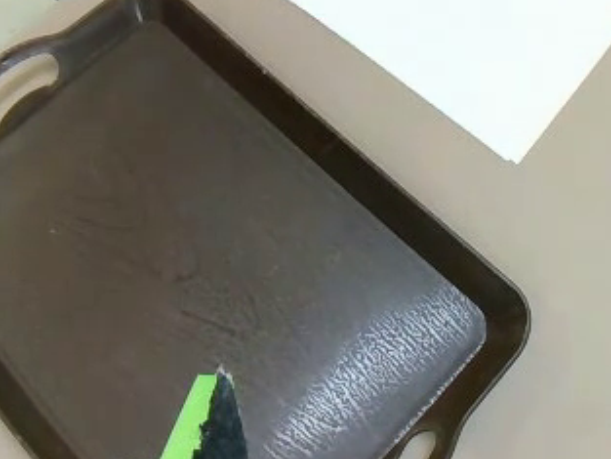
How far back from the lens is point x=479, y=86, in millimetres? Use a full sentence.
In this image, the depth of point x=479, y=86 is roughly 510 millimetres.
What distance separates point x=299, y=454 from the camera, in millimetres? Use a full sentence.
Seen from the camera, point x=299, y=454 lies at a depth of 422 millimetres.
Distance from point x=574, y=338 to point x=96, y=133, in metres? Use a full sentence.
As the crow flies, point x=96, y=133 to point x=574, y=338 is 0.363 metres.
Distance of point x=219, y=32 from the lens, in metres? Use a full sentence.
The camera is separated from point x=219, y=32 by 0.497 metres.
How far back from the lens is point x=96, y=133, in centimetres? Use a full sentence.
In this image, the depth of point x=96, y=133 is roughly 49.7 centimetres.
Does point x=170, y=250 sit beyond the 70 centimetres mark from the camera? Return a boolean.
false
